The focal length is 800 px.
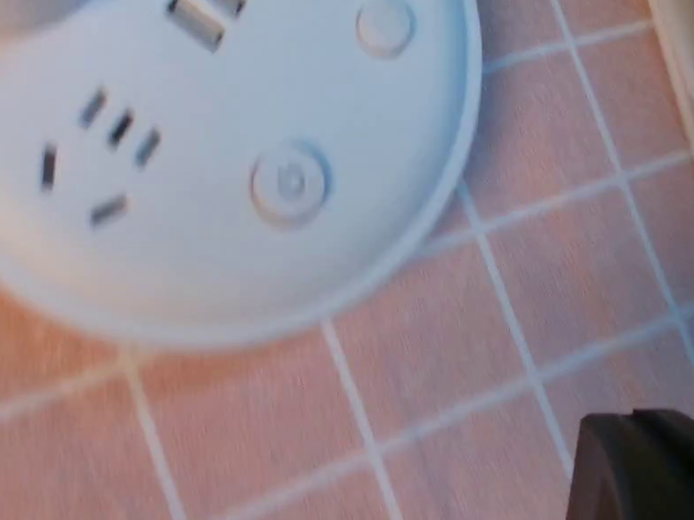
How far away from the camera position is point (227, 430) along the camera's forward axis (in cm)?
17.7

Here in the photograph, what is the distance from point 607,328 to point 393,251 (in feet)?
0.246

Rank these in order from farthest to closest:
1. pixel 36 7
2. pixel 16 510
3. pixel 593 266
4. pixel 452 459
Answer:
pixel 593 266
pixel 452 459
pixel 16 510
pixel 36 7

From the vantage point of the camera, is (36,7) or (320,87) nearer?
(36,7)

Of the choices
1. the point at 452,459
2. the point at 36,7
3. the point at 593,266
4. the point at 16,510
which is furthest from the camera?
the point at 593,266

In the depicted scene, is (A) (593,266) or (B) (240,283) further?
(A) (593,266)

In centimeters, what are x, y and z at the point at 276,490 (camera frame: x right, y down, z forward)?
(-1.6, 5.2, 17.8)

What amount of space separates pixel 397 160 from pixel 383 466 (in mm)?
71

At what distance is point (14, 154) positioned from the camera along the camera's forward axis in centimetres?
14.5

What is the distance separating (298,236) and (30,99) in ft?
0.182

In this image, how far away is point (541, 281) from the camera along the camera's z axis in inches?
8.17

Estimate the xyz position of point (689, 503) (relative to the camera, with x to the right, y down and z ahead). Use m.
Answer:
(0.037, 0.027, 0.089)

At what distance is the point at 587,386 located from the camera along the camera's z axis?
20.7 centimetres

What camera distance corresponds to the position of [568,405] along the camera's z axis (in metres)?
0.204

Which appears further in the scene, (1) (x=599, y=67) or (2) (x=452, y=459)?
(1) (x=599, y=67)

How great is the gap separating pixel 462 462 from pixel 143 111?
4.30 inches

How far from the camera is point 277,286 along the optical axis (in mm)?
156

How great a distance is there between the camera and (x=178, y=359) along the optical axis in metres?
0.177

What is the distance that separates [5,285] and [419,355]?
0.313 ft

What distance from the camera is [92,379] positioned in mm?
171

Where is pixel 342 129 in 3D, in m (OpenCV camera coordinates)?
(-0.001, -0.027, 0.166)

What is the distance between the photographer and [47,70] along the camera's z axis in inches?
5.85
